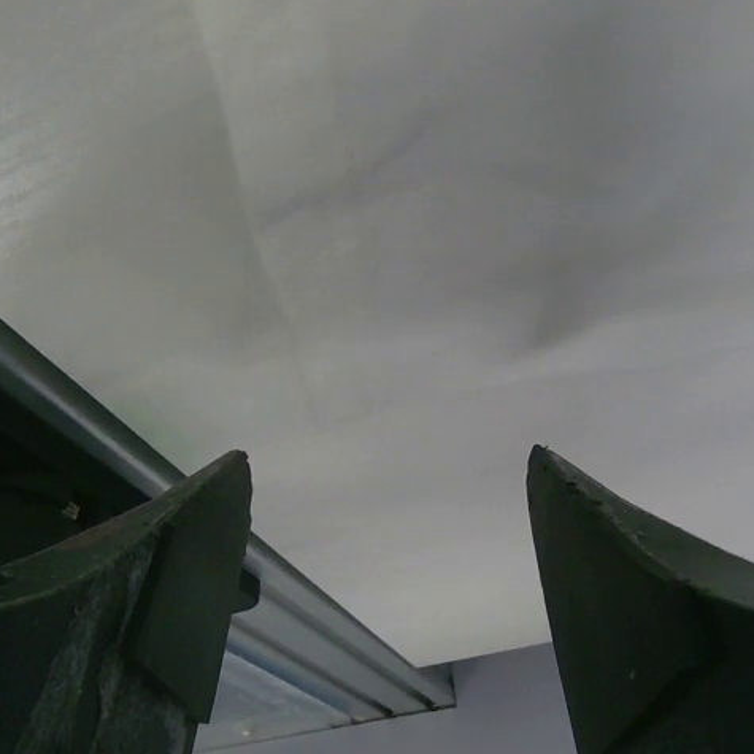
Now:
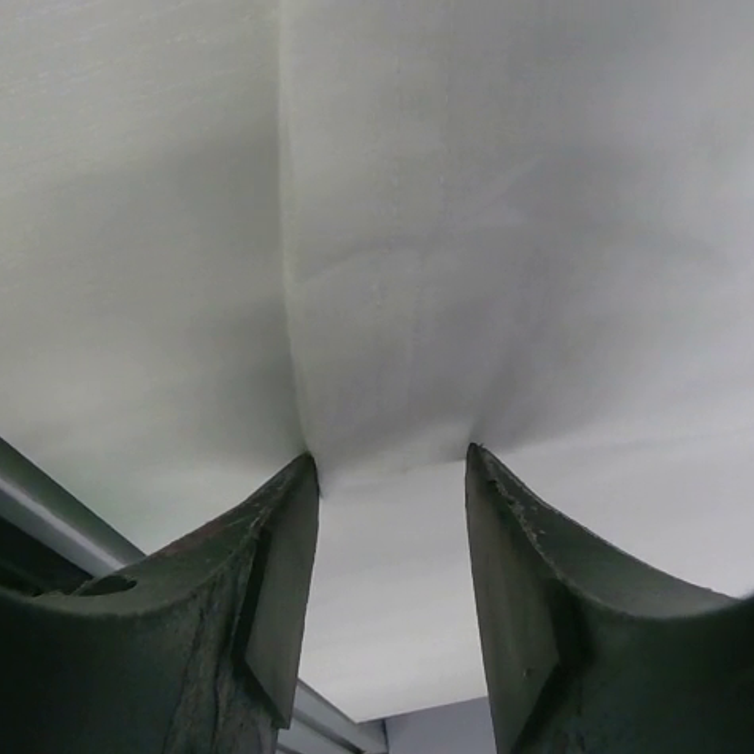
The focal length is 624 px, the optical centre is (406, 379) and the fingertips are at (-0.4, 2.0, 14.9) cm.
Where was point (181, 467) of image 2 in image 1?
[206, 390]
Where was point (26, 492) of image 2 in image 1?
[80, 413]
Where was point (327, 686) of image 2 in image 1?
[379, 624]
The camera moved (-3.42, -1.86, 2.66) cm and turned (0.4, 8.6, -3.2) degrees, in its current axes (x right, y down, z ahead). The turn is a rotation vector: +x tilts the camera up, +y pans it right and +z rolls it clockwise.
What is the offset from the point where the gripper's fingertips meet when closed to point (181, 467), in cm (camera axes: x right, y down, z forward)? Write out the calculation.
Match in image 1: (206, 390)
Lens distortion: small
With the camera's turn undone = (206, 390) rotated by (-0.4, -8.6, 3.2) degrees = (96, 381)
Parallax in y = 381 - 467 = -86 px
Pixels from centre = 381 - 379 = 2 px
Depth = (focal length × move down - pixels from centre × move ahead) / parallax = (624 × (-1.86) - 2 × 2.66) / (-86) = (-1160.64 - 5.32) / (-86) = -1165.96 / (-86) = 13.6 cm
Right of the camera = (x - centre x) × depth / focal length = (181 - 406) × 13.6 / 624 = -4.9 cm
Down from the camera = (y - centre y) × depth / focal length = (467 - 379) × 13.6 / 624 = 1.9 cm
Offset = (right, down, depth) - fingertips = (-4.9, 1.9, 13.6) - (-0.4, 2.0, 14.9) = (-4.5, -0.1, -1.3) cm
Between the fingers? maybe
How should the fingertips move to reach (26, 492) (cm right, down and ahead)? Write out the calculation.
Match in image 1: (80, 413)
Lens distortion: small
With the camera's turn undone = (80, 413) rotated by (-0.4, -8.6, 3.2) degrees = (-52, 398)
Parallax in y = 398 - 492 = -94 px
Pixels from centre = 398 - 379 = 19 px
Depth = (focal length × move down - pixels from centre × move ahead) / parallax = (624 × (-1.86) - 19 × 2.66) / (-94) = (-1160.64 - 50.54) / (-94) = -1211.18 / (-94) = 12.9 cm
Right of the camera ≈ -8.0 cm
Down from the camera ≈ 2.4 cm
Offset = (right, down, depth) - fingertips = (-8.0, 2.4, 12.9) - (-0.4, 2.0, 14.9) = (-7.6, 0.4, -2.0) cm
Between the fingers? no
